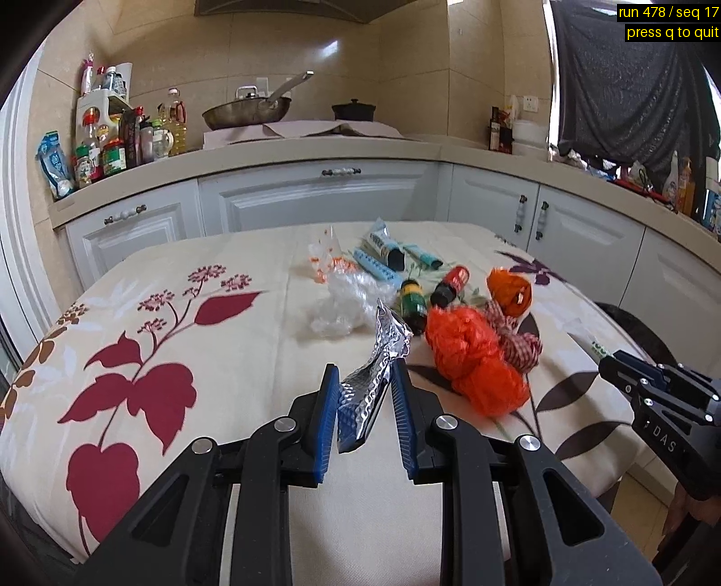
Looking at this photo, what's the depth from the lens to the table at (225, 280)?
31.7 cm

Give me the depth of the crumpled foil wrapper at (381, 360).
13.0 cm

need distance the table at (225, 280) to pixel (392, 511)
31.1 cm

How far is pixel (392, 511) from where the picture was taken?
10.9 cm

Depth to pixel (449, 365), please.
16.3 cm

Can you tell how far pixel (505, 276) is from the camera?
25.2 cm

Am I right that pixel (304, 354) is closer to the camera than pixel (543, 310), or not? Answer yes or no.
yes

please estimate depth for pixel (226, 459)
6.3 cm

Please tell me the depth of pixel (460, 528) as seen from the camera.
3.9 cm

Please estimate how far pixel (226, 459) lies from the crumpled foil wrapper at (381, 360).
8.4 cm

